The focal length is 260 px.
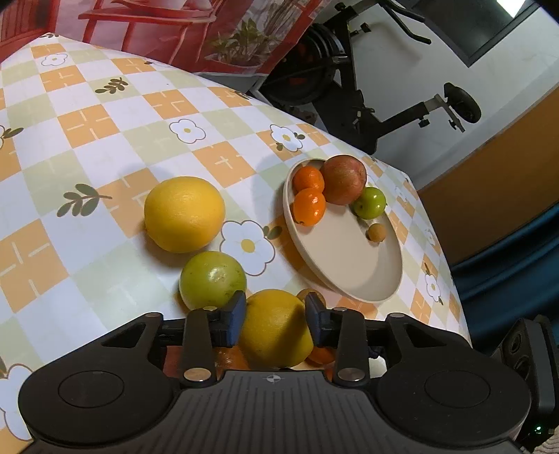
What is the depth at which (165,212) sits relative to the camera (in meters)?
0.158

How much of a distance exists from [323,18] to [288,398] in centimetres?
144.4

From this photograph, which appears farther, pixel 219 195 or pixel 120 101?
pixel 120 101

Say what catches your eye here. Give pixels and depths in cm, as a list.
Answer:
- exercise bike (353, 80): 102.0 cm
- beige plate (349, 265): 29.9 cm
- green fruit (211, 279): 15.9 cm
- yellow lemon (275, 331): 14.7 cm

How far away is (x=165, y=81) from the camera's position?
287 mm

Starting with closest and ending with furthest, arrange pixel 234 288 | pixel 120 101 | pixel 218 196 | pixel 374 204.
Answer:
pixel 234 288 → pixel 218 196 → pixel 120 101 → pixel 374 204

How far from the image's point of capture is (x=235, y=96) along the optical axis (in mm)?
359

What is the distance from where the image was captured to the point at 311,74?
110.8 cm

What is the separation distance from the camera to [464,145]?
3.477 feet

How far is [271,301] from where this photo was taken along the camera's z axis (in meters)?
0.157

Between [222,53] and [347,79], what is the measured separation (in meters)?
0.590

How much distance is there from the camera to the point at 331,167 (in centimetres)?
30.1

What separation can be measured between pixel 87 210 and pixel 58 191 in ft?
0.109

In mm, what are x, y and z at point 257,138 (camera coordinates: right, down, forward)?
(-22, -130, 329)

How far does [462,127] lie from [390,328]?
1192 mm

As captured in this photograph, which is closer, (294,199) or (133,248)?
(133,248)

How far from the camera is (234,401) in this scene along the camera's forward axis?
0.167 ft

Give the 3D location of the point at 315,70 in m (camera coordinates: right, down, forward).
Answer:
(0.201, -0.811, 1.085)
